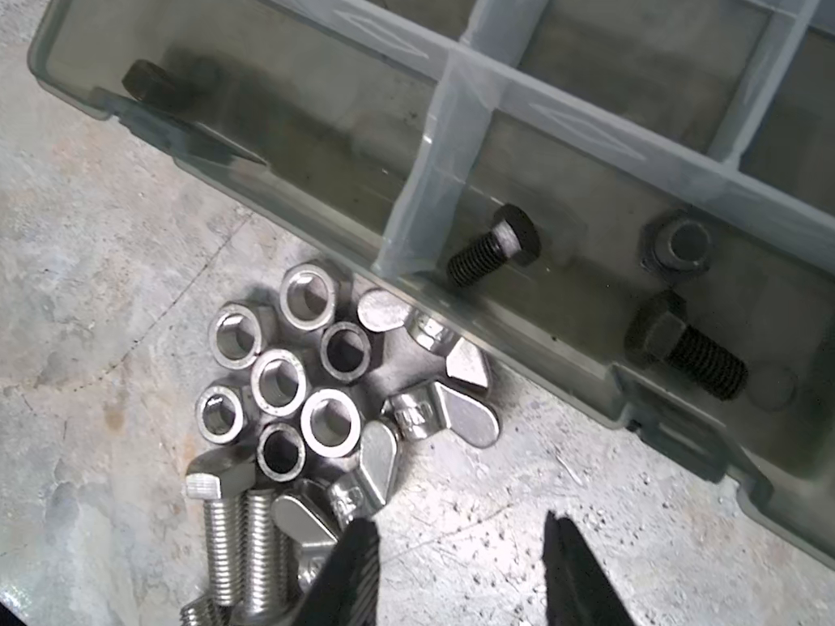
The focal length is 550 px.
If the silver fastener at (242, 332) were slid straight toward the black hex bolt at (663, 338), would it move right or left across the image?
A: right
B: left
A: right
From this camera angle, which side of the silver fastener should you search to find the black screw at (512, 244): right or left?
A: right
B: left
A: right
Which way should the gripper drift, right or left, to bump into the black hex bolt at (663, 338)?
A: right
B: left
A: right
